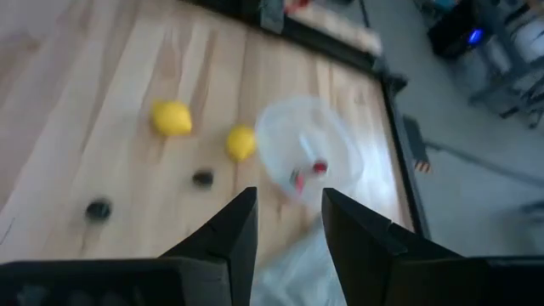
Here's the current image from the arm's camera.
**Question:** Does the right side of the frame lie nearer to the lemon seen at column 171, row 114 than the left side does?
**Answer:** no

**Question:** As a diptych made by cutting this image in two, which panel shows the lemon, right or left?
**Answer:** left

